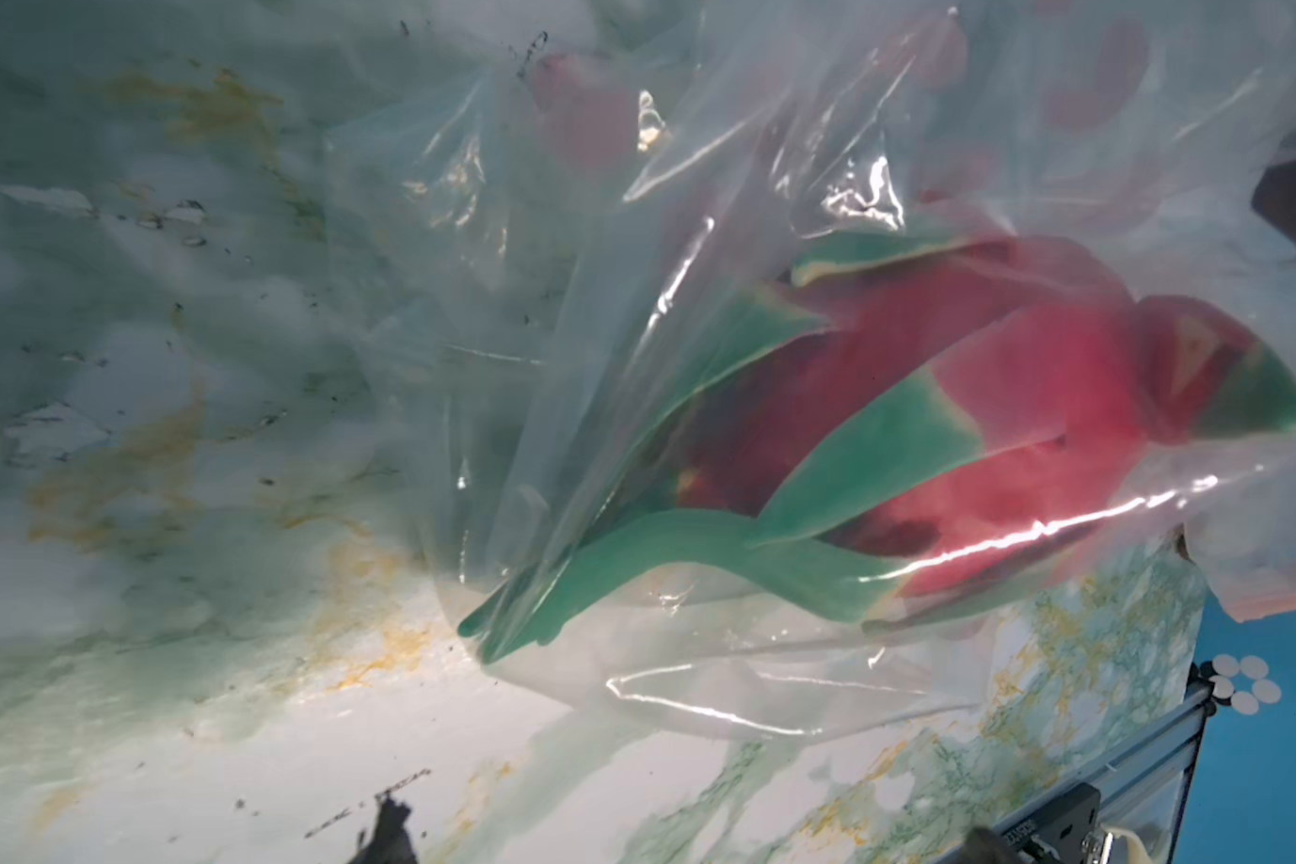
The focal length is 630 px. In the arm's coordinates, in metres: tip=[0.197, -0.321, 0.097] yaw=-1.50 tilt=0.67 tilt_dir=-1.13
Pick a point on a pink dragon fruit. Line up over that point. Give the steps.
Pink dragon fruit: pixel (1015, 423)
Spot straight below the gripper: (481, 653)
Offset right in the image ≈ 0.078 m
Offset up in the image ≈ 0.057 m
Image right, in the arm's axes = (cos(yaw), sin(yaw)) = (cos(-1.50), sin(-1.50)) = (0.071, -0.997)
Image up, in the arm's axes = (-sin(yaw), cos(yaw)) = (0.997, 0.071)
Move = offset right * image right + offset up * image up = 0.078 * (0.071, -0.997) + 0.057 * (0.997, 0.071) = (0.062, -0.074) m
Target = tip + move = (0.197, -0.321) + (0.062, -0.074) = (0.259, -0.395) m
Distance to move = sqrt(0.062^2 + (-0.074)^2) = 0.097 m
Lined up already (within 0.02 m)? 0.097 >= 0.02, so no
